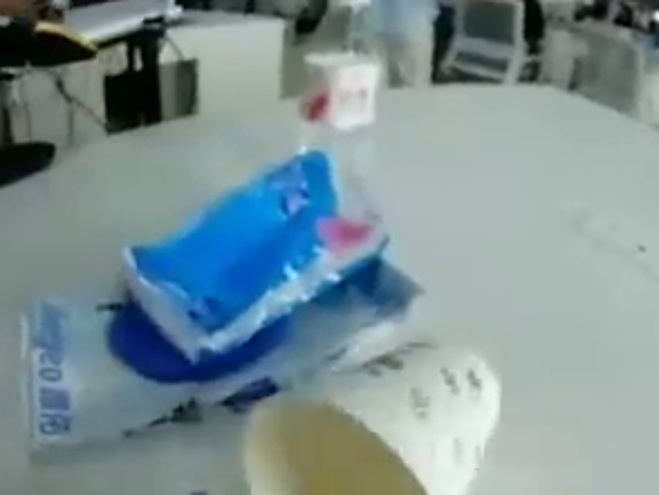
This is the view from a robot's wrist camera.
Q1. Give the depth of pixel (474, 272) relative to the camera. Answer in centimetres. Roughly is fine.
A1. 30cm

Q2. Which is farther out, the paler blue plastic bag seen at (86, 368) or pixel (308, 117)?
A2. Pixel (308, 117)

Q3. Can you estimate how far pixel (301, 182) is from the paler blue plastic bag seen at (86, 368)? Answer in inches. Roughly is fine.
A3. 6in

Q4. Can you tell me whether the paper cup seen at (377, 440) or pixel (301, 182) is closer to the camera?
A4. The paper cup seen at (377, 440)

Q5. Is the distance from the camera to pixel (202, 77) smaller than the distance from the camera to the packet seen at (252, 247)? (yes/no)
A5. No

